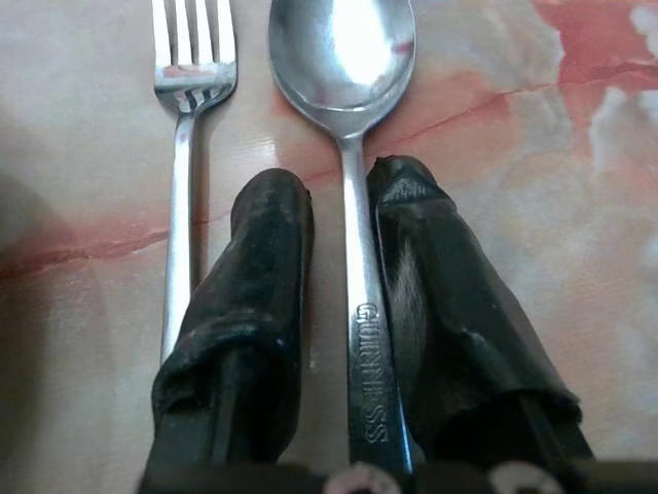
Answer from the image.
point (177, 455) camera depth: 9.0 cm
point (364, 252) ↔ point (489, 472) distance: 5.2 cm
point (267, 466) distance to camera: 7.1 cm
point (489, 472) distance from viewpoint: 8.5 cm
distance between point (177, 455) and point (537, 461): 7.6 cm
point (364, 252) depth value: 9.0 cm
